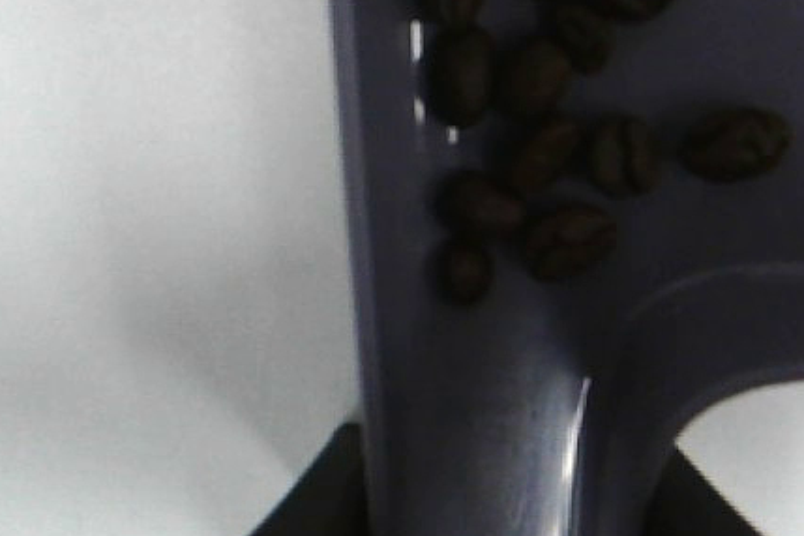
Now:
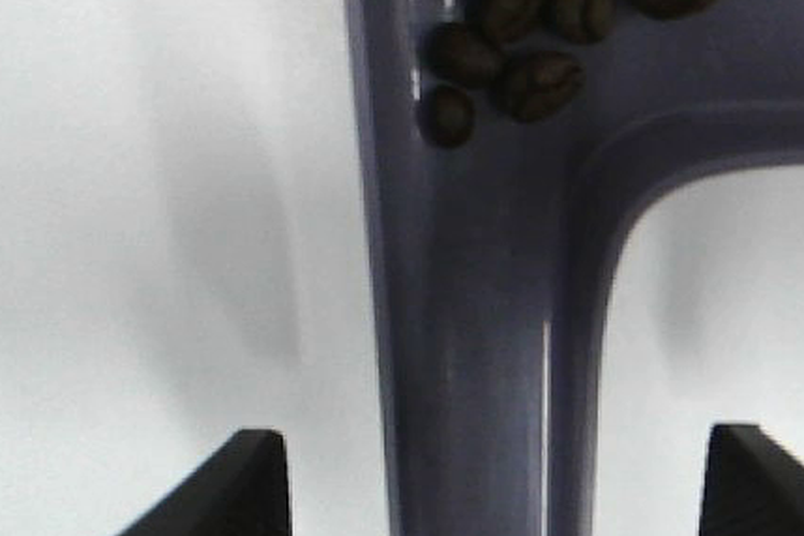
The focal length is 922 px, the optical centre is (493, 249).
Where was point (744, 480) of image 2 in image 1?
on the gripper
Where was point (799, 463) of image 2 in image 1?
on the gripper
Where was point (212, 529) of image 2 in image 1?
on the gripper
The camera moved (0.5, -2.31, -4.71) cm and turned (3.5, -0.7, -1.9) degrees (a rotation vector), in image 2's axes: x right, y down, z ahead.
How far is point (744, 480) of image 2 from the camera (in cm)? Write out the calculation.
In image 1: it moves with the camera, so can't triangulate
Estimated depth ≈ 10.4 cm
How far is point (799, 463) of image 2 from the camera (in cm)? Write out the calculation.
In image 1: it moves with the camera, so can't triangulate
Estimated depth ≈ 10.6 cm
